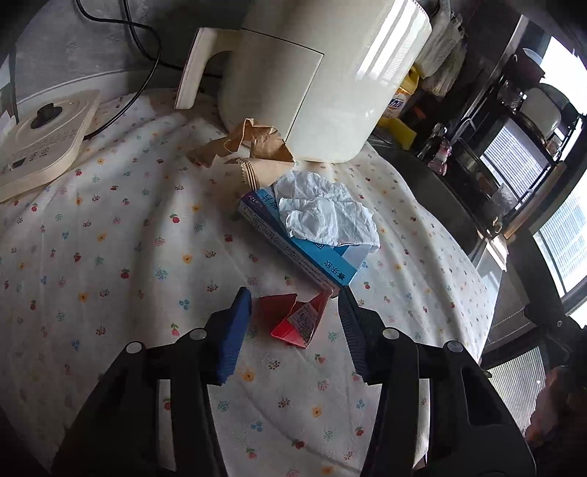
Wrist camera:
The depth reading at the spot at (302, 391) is 12 centimetres.
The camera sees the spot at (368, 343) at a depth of 7 centimetres.
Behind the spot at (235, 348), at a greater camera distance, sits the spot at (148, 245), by 5 centimetres.
